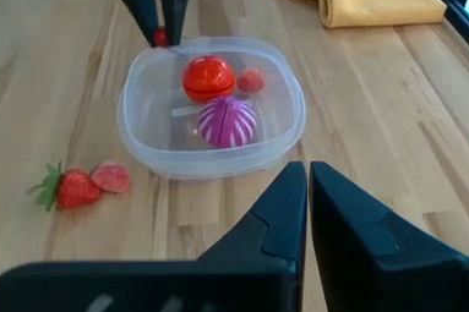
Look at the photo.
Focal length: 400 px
(1) Turning the picture a quarter turn counterclockwise, is the red tomato-like toy at pixel x=210, y=77 then below or above the strawberry at pixel x=67, y=189?
Solution: Above
(2) If you packed items into a bag while scanning the picture left to right, would the purple-and-white striped toy at pixel x=225, y=121 go in after the fruit at pixel x=109, y=175?
Solution: Yes
(3) To tow the fruit at pixel x=109, y=175 farther from the red tomato-like toy at pixel x=210, y=77, which way should the robot drag it, left or right?
Solution: Left
(4) Listing the purple-and-white striped toy at pixel x=225, y=121 and the strawberry at pixel x=67, y=189 by position from left to right, someone accidentally reversed the order. Which ended up last, the purple-and-white striped toy at pixel x=225, y=121 or the strawberry at pixel x=67, y=189?
Solution: The strawberry
